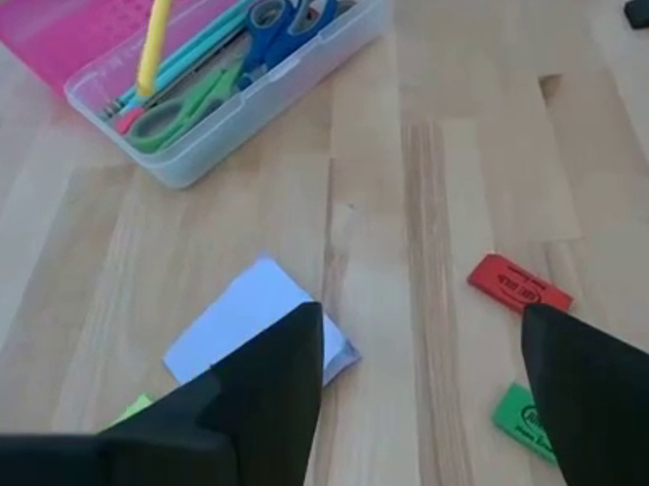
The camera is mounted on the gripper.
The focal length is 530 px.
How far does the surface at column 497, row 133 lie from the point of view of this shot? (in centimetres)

~31.8 cm

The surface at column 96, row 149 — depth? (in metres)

~0.399 m

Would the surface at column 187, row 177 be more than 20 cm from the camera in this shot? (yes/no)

Yes

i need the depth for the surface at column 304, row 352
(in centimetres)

~8.9 cm

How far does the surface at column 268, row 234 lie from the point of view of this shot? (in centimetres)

~31.6 cm

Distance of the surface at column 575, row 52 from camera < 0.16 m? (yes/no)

No

